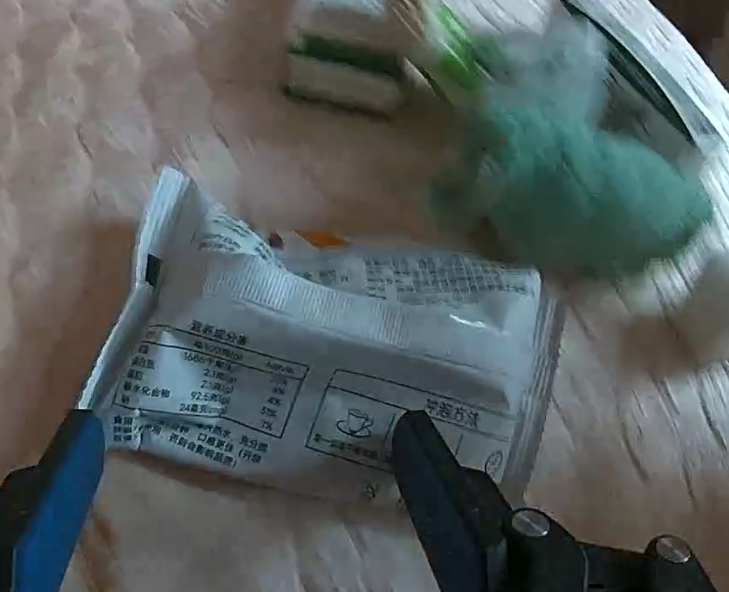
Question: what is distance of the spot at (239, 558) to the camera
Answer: About 12.0 centimeters.

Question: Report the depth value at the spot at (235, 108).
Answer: About 19.7 centimeters.

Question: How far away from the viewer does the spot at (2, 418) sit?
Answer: About 11.7 centimeters.

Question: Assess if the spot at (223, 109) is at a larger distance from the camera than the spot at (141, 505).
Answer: Yes.

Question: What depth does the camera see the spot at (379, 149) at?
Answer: About 20.4 centimeters.

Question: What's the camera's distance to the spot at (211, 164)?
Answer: About 18.0 centimeters.

